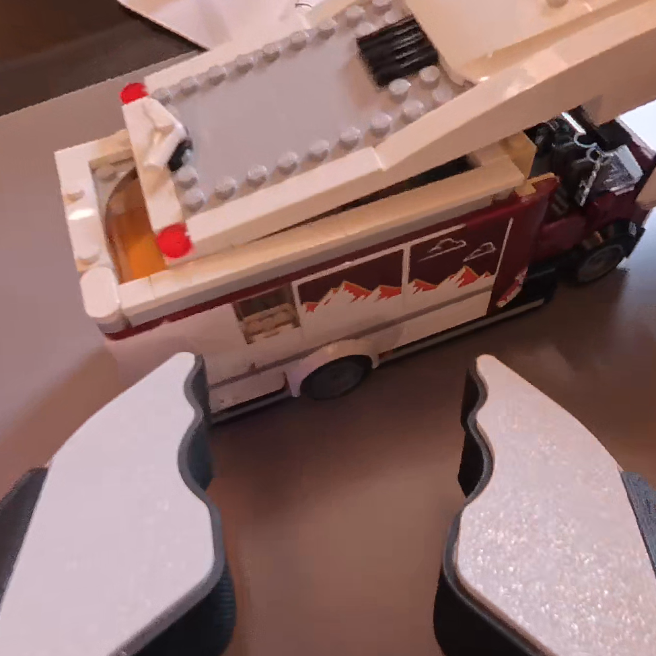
I'd like the distance from the camera to the white-and-maroon toy camper van @ (321, 302).
1: 0.15 meters
2: 0.08 meters

1

Need the camera-distance difference: the surface at (328, 320) minus the surface at (490, 649).
1: 0.09 meters
2: 0.02 meters
3: 0.05 meters

1

Distance, the surface at (99, 531) to the white-and-maroon toy camper van @ (321, 302)?
1: 0.89 meters
2: 0.19 meters
3: 0.09 meters
4: 0.41 meters

3

In three-dimensional space, how far apart are the surface at (419, 151) and the surface at (328, 320)?
1: 0.05 meters
2: 0.31 meters
3: 0.09 meters
4: 0.17 meters

1

